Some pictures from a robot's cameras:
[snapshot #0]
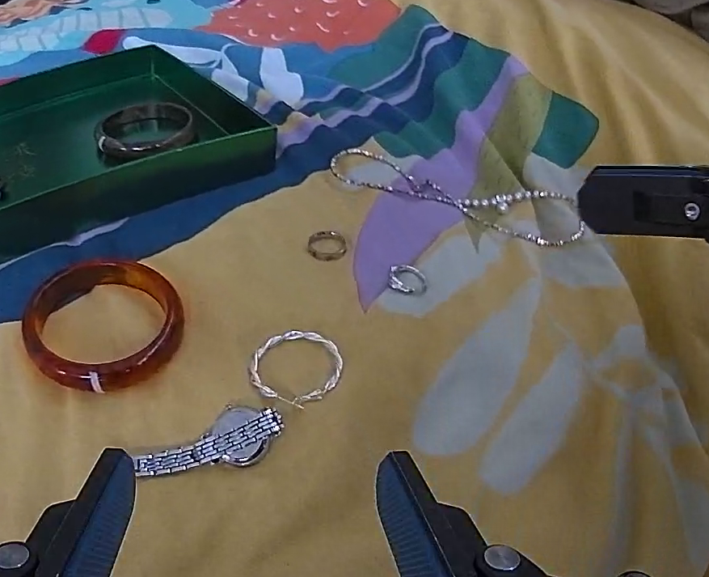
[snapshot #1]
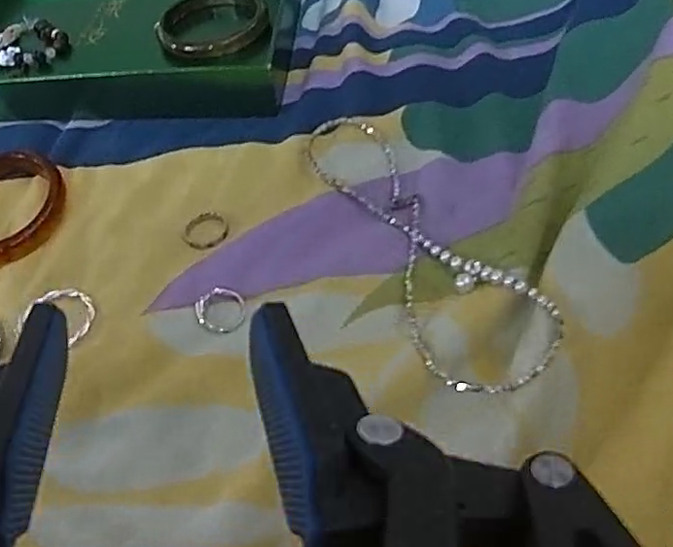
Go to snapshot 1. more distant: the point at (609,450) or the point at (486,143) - The point at (486,143).
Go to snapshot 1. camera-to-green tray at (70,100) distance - 32cm.
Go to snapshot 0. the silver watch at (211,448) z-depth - 18cm.
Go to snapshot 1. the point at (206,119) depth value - 32cm.
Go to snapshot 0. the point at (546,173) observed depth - 31cm.
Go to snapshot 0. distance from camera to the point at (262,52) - 42cm.
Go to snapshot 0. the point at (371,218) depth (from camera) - 29cm.
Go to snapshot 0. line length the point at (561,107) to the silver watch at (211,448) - 32cm.
